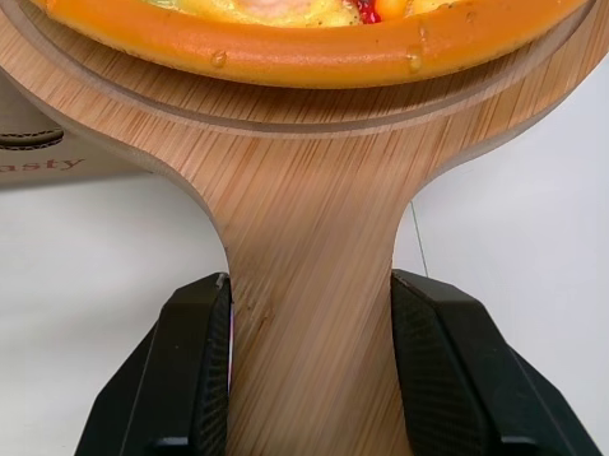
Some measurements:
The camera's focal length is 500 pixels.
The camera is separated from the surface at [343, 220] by 99 millimeters.
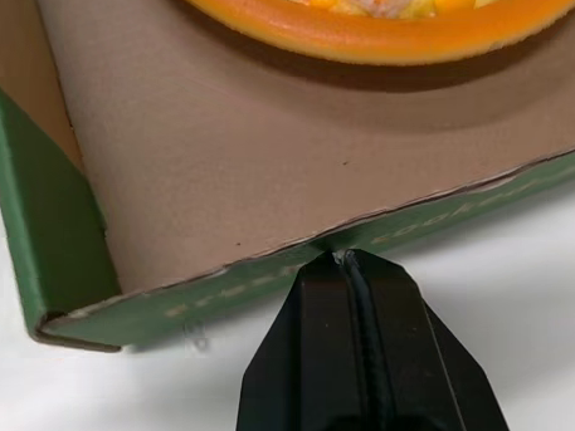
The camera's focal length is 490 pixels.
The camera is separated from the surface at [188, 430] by 118 millimeters.
